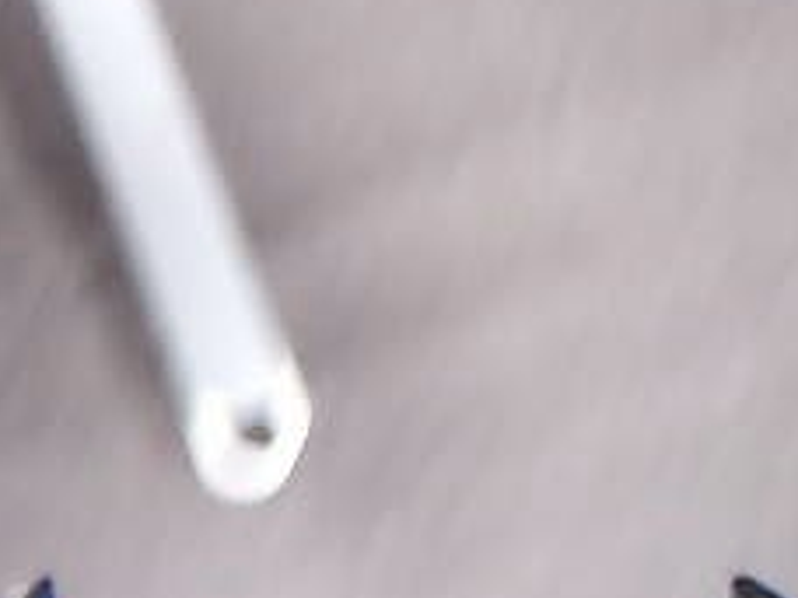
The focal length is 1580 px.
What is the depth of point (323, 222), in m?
0.310
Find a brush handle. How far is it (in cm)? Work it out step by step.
Pixel: (236, 382)
Endpoints: (71, 93), (176, 56)
Span in pixels = √((176 − 71)² + (93 − 56)²) = 111 px
Physical span ≈ 2.2 cm
Depth = focal length × physical span / span in pixels = 1580 × 2.2 / 111 = 31.3 cm
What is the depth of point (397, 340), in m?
0.305
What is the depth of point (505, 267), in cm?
31.4
